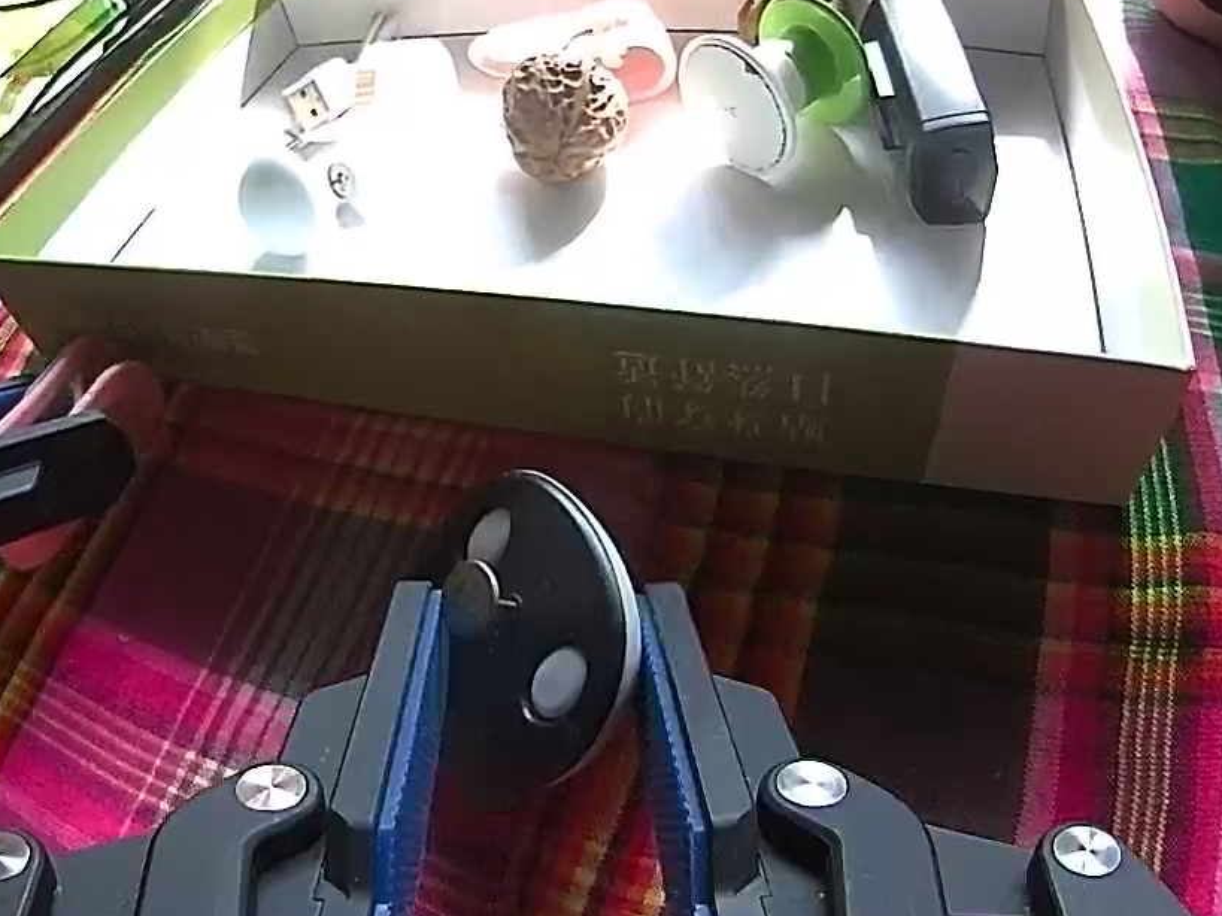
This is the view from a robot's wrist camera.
1. Using the usual image convention with the origin at the top-left corner, which has a greater row index: the walnut or the black disc?
The black disc
2. If someone said the walnut is farther from the camera than the black disc, would they be wrong or right?
Right
